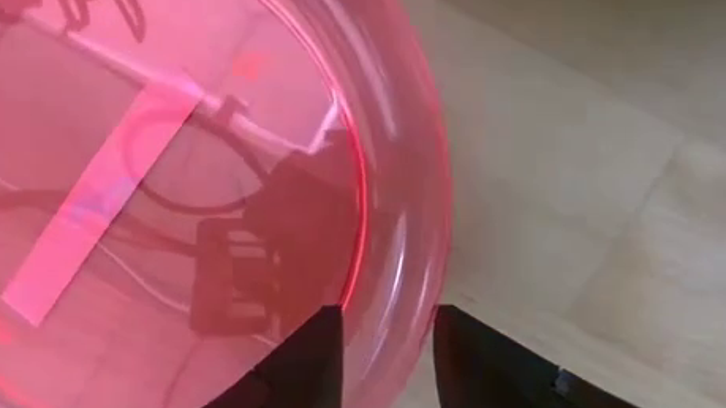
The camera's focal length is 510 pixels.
Judging by the wrist camera, the tool tip reaches alignment with the small translucent pink plate at pixel [114, 187] by moving up.
Looking down the gripper's axis, the fingertips are behind the small translucent pink plate at pixel [114, 187] by 0.02 meters.
To reach the small translucent pink plate at pixel [114, 187], the hand has to go left.
